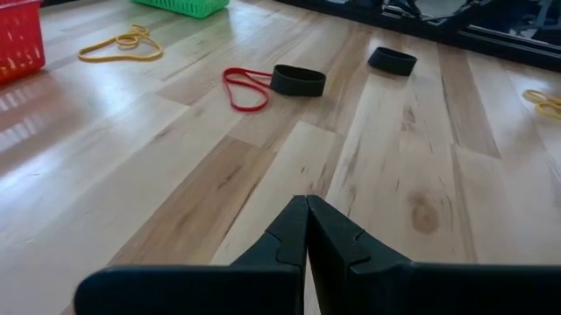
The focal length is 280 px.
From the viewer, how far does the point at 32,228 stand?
144mm

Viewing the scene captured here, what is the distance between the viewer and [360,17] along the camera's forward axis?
493mm

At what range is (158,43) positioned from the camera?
0.33 metres

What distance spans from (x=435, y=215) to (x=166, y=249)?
168mm

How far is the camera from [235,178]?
189 mm

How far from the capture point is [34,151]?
0.18m

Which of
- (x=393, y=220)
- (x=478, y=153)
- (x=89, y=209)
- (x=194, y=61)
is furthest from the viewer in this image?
(x=194, y=61)

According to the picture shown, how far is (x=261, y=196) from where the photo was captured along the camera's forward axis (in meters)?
0.18

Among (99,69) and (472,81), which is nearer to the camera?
(99,69)

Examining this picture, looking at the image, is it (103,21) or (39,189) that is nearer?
(39,189)

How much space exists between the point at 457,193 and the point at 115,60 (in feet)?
1.08

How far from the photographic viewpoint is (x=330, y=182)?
19.8 centimetres

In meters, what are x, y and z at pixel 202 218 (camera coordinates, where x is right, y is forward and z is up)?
(-0.046, 0.163, -0.034)

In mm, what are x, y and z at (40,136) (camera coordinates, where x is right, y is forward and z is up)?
(-166, 193, 16)

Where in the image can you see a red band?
[245, 87]

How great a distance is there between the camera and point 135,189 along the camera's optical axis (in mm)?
171

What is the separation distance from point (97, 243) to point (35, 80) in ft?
0.62

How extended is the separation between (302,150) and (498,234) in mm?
143

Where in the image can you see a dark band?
(298,80)
